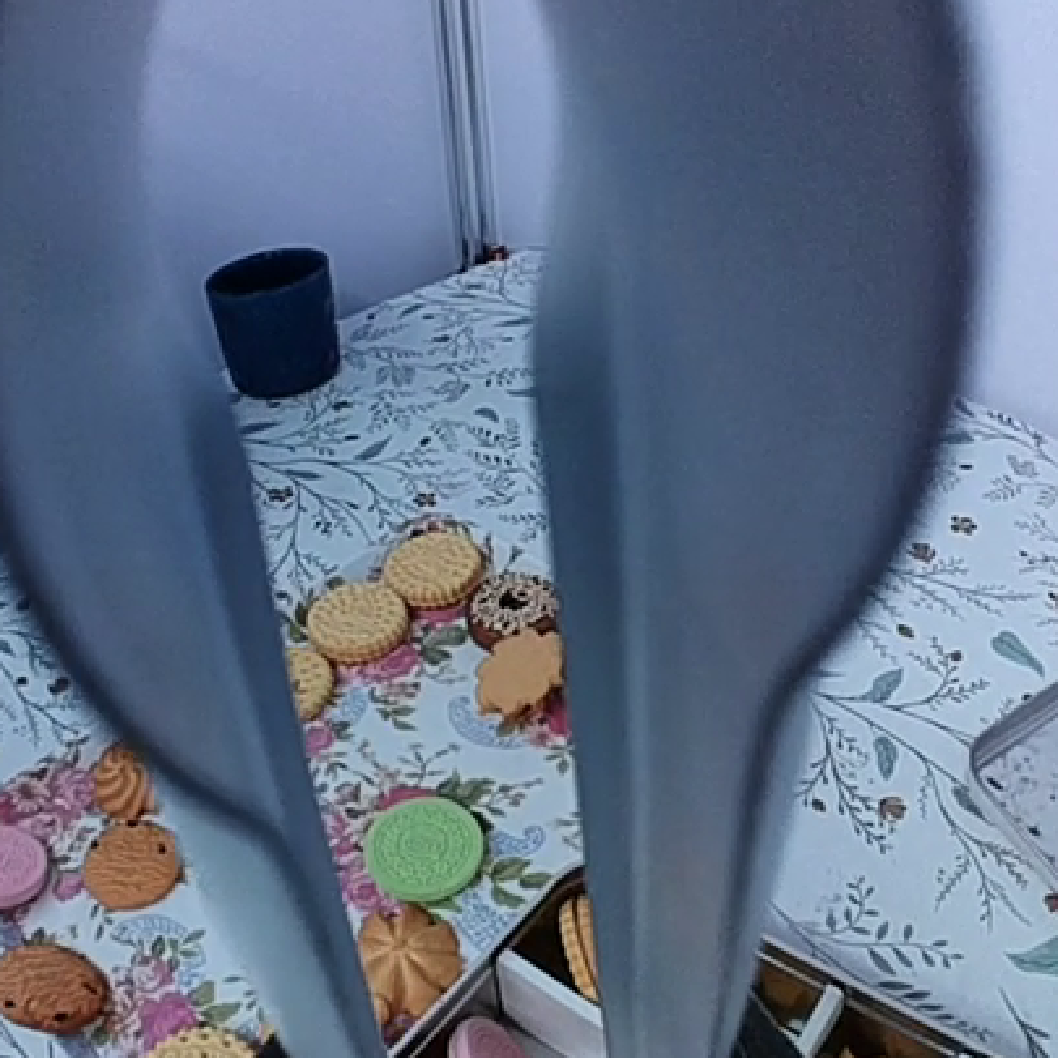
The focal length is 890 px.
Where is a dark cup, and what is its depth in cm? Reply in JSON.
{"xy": [275, 296], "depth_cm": 56.2}
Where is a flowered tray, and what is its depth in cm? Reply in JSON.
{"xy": [400, 732], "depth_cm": 36.7}
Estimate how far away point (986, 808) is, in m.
0.312
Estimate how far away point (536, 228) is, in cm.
81.1
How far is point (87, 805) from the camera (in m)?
0.342
